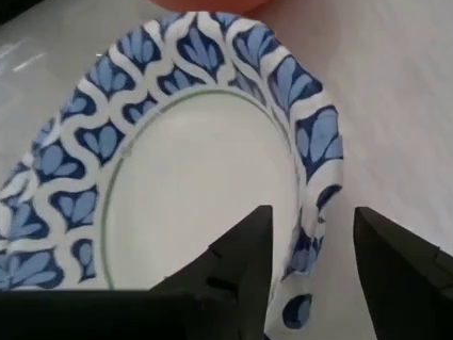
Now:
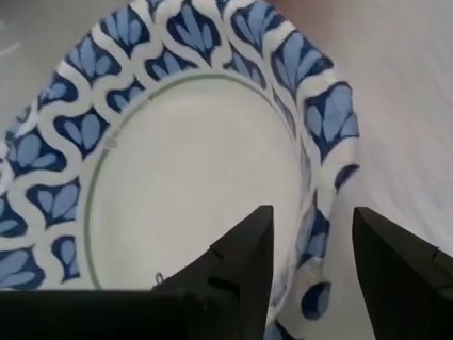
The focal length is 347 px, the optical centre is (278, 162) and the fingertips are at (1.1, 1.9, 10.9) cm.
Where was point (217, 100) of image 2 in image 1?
[225, 111]
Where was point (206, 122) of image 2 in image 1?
[214, 130]
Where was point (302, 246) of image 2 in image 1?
[288, 260]
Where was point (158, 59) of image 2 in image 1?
[169, 75]
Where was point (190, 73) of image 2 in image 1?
[198, 88]
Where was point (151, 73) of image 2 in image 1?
[163, 88]
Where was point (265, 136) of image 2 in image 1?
[269, 146]
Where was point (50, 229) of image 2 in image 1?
[70, 232]
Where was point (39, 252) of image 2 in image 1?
[60, 253]
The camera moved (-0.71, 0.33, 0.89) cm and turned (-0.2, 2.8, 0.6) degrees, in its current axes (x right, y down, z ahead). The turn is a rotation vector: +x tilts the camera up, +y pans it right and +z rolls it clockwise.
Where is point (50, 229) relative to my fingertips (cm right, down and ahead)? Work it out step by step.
Same point in image 1: (70, 232)
Lens distortion: small
With the camera's turn undone = (70, 232) rotated by (0.2, -2.8, -0.6) degrees = (47, 235)
Parallax in y = 235 − 229 = 6 px, too small to triangulate
Estimated depth ≈ 19.2 cm
Right of the camera ≈ -12.8 cm
Down from the camera ≈ 3.8 cm
Offset = (right, down, depth) − fingertips = (-12.8, 3.8, 19.2) − (1.1, 1.9, 10.9) = (-13.9, 1.9, 8.3) cm
Would the fingertips close on that exact spot? no
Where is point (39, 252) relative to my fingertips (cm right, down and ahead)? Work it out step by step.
Same point in image 1: (60, 253)
Lens distortion: small
With the camera's turn undone = (60, 253) rotated by (0.2, -2.8, -0.6) degrees = (37, 257)
Parallax in y = 257 − 252 = 5 px, too small to triangulate
Estimated depth ≈ 18.3 cm
Right of the camera = (x − centre x) × depth ÷ focal length = (39 − 278) × 18.3 ÷ 347 = -12.6 cm
Down from the camera = (y − centre y) × depth ÷ focal length = (252 − 162) × 18.3 ÷ 347 = 4.7 cm
Offset = (right, down, depth) − fingertips = (-12.6, 4.7, 18.3) − (1.1, 1.9, 10.9) = (-13.7, 2.8, 7.4) cm
Would the fingertips close on that exact spot? no
